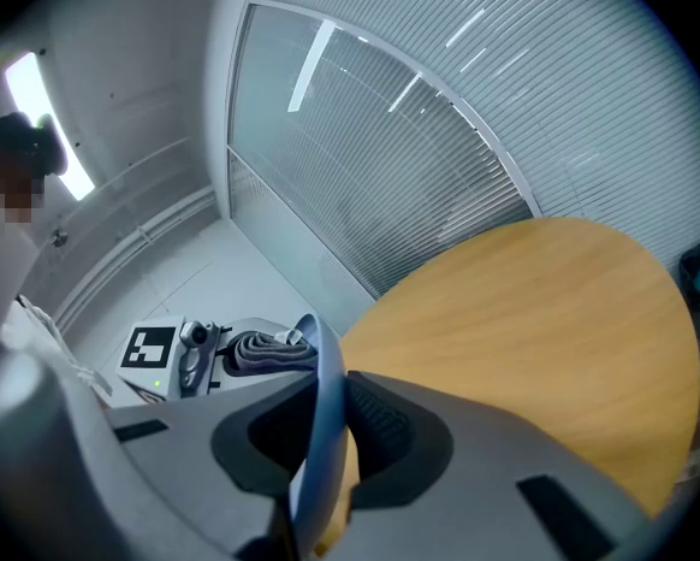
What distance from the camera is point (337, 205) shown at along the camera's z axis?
101.6 cm

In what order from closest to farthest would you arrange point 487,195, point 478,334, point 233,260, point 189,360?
point 189,360 < point 478,334 < point 487,195 < point 233,260

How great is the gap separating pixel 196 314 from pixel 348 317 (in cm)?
186.7

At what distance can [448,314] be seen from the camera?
42.3cm

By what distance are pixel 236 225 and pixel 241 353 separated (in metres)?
2.525

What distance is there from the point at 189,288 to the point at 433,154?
2718 millimetres

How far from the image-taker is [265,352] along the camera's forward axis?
0.148 meters

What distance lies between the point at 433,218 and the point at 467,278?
0.387 meters

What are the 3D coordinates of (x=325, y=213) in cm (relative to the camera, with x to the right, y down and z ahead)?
(-15.4, -42.5, 111.3)

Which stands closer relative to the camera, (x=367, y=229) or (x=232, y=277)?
(x=367, y=229)

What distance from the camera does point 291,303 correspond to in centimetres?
226.6

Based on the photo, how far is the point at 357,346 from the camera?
66.1 cm

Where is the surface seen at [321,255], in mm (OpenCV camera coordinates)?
(-222, -195, 1410)

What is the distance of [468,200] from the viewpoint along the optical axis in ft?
2.021

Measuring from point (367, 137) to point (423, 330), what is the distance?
77.9 cm

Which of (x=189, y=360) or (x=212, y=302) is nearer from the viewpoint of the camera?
(x=189, y=360)

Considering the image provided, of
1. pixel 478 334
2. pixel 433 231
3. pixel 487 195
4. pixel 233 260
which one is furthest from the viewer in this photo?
pixel 233 260

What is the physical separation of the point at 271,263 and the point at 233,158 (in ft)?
4.174

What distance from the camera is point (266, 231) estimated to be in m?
1.720

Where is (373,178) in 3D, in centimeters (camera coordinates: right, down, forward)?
(11.2, -47.5, 78.9)

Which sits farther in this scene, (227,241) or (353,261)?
(227,241)

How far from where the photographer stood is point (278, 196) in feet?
4.039

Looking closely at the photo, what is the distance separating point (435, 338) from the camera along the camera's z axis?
38.8 cm
